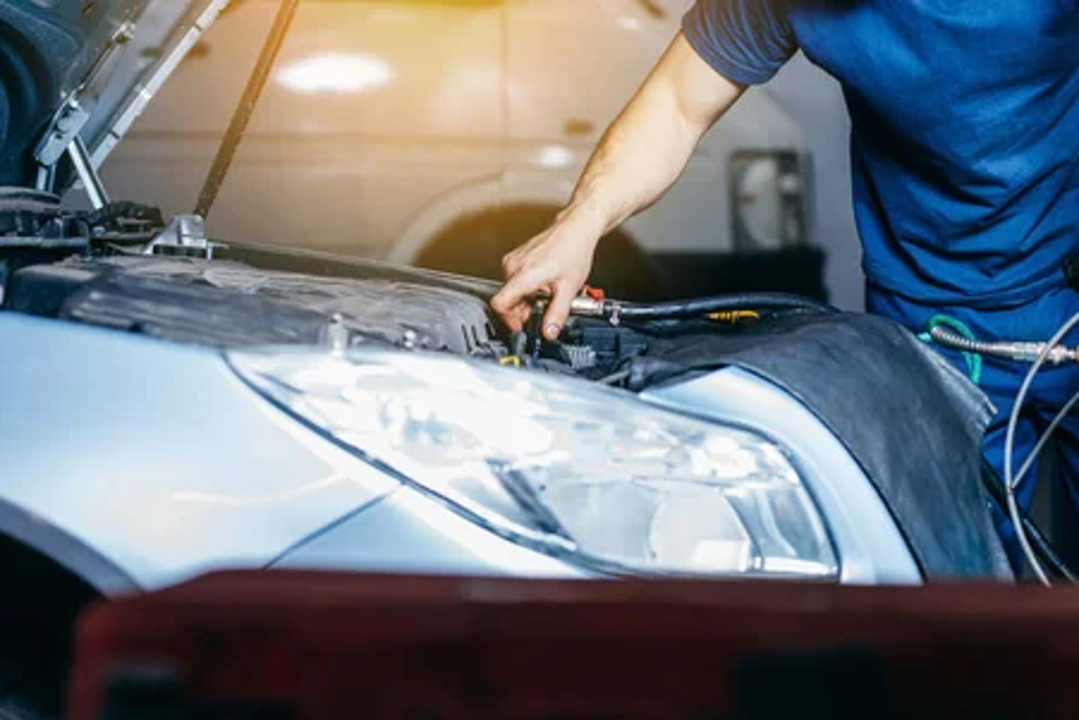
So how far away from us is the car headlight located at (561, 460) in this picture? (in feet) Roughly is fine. 8
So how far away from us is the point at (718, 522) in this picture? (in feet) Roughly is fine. 8
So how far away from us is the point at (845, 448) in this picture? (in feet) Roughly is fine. 8
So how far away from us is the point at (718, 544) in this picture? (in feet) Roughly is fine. 8
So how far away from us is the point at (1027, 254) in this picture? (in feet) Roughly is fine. 11
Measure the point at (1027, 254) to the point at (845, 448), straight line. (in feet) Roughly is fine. 3
